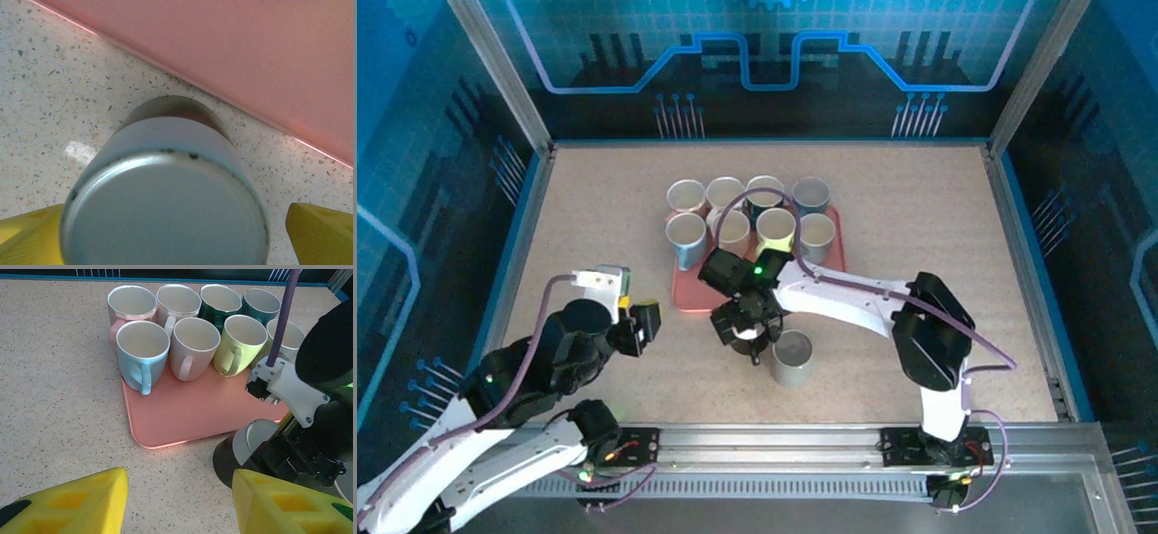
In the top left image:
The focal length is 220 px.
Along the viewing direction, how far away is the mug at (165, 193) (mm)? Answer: Roughly 64mm from the viewpoint.
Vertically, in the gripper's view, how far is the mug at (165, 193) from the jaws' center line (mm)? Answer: Looks like 28mm up.
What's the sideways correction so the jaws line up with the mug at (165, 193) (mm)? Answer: Maybe 5mm to the left.
